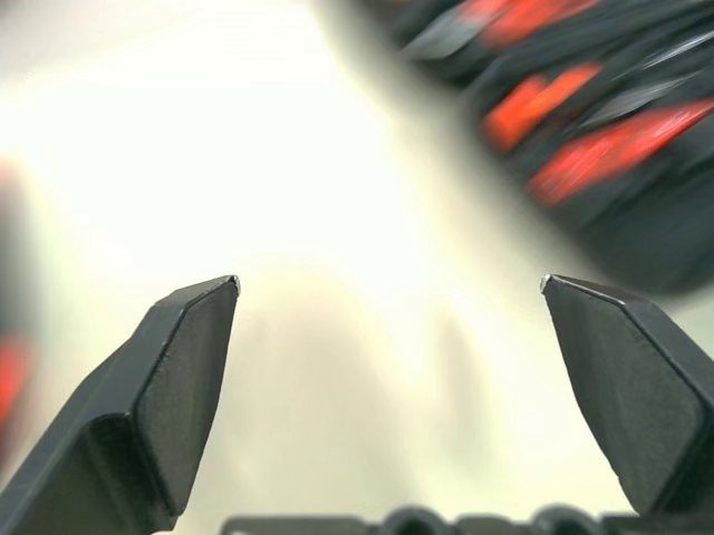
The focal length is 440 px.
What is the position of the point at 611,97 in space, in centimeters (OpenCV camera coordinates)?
(13.4, -9.1, 22.9)

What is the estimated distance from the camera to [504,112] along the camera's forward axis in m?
0.217

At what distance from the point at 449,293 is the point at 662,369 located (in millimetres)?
124

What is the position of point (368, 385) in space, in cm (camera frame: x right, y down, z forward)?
(0.4, 4.4, 16.7)

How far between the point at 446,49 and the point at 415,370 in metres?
0.174

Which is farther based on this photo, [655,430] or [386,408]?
[386,408]

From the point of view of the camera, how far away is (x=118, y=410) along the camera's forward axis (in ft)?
0.186

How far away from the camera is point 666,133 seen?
0.214 metres

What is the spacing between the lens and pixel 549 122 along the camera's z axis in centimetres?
21.7

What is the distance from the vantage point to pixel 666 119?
0.719 ft

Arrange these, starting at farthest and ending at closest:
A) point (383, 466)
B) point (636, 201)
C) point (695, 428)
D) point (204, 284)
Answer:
point (636, 201), point (383, 466), point (204, 284), point (695, 428)

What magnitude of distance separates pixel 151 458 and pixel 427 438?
11.7 cm

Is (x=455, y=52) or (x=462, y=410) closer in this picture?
(x=462, y=410)

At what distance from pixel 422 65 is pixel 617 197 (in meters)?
0.116

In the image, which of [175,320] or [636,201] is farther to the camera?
[636,201]

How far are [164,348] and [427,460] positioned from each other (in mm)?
118

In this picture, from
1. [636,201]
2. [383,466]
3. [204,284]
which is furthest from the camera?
[636,201]

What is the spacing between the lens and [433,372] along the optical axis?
171mm

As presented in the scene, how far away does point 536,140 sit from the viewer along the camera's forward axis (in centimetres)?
21.1

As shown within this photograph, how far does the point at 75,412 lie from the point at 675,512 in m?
0.085

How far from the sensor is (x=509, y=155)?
0.208 metres

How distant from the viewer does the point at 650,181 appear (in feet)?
0.691

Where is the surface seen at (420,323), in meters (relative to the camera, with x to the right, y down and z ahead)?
(0.026, 0.022, 0.181)
